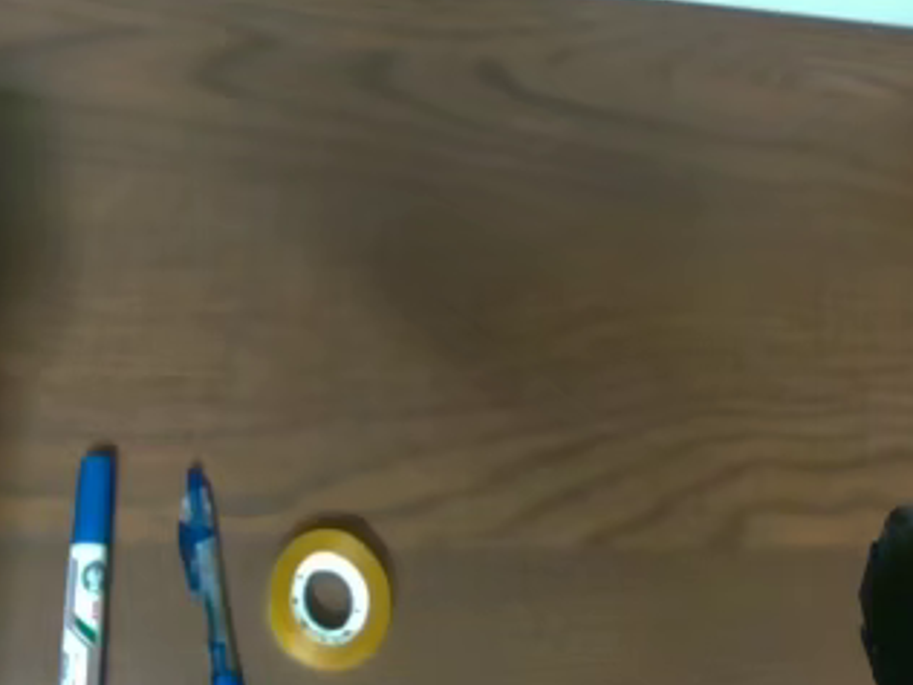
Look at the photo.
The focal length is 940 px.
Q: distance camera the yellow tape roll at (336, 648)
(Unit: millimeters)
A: About 400mm.
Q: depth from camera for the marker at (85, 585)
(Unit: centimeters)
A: It's about 39.3cm away.
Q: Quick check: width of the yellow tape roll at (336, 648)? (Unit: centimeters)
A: Best guess: 5.3cm.
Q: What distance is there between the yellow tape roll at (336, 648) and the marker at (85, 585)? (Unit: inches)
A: Roughly 4.3in in a straight line.
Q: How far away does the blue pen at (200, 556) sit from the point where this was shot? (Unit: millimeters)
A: Somewhere near 416mm.
